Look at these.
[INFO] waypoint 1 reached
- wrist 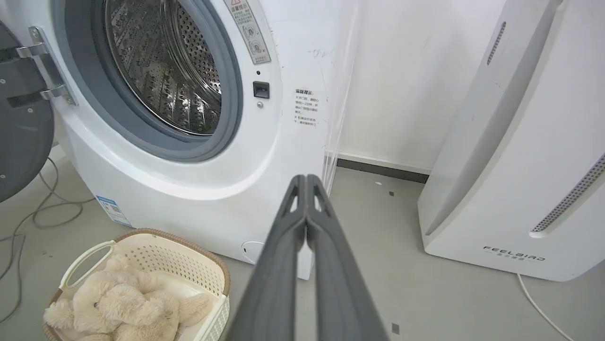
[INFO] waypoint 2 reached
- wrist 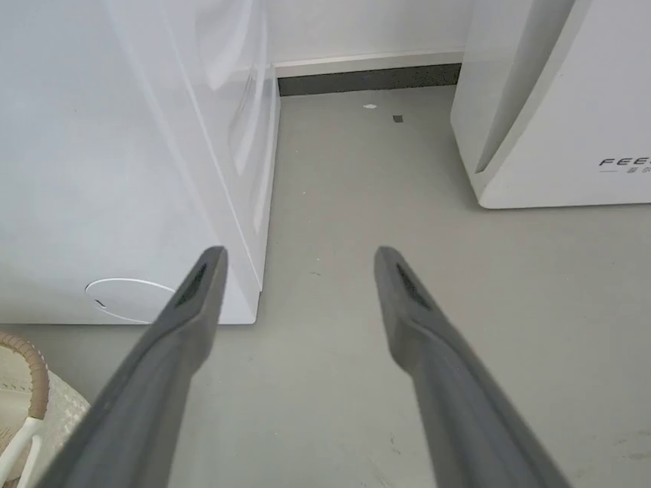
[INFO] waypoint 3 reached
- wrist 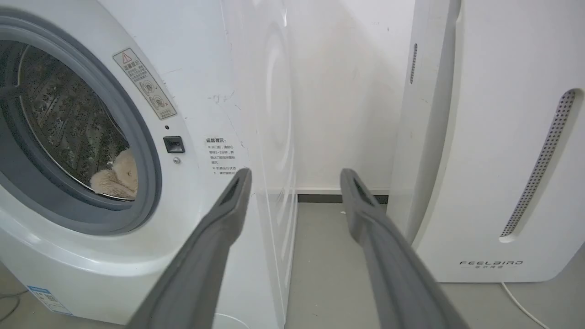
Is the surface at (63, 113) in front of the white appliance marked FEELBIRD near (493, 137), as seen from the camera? nope
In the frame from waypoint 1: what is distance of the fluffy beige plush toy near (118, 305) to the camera approximately 0.38 m
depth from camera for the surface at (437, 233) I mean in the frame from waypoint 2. approximately 0.54 m
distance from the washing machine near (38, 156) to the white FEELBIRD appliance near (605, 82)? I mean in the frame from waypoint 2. approximately 0.47 m
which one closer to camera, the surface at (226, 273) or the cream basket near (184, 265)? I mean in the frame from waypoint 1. the surface at (226, 273)
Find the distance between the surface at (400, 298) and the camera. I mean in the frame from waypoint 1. approximately 0.57 m
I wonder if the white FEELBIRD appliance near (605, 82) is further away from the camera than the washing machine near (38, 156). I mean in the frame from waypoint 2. yep
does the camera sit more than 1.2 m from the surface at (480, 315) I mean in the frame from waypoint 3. nope
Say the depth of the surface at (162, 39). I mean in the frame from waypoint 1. approximately 0.57 m
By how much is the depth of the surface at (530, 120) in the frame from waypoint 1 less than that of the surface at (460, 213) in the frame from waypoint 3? 0.07 m
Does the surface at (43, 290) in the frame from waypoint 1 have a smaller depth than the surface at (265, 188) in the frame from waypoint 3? nope
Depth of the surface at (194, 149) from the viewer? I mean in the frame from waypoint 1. approximately 0.43 m
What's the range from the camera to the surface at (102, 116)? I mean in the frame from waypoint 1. approximately 0.44 m
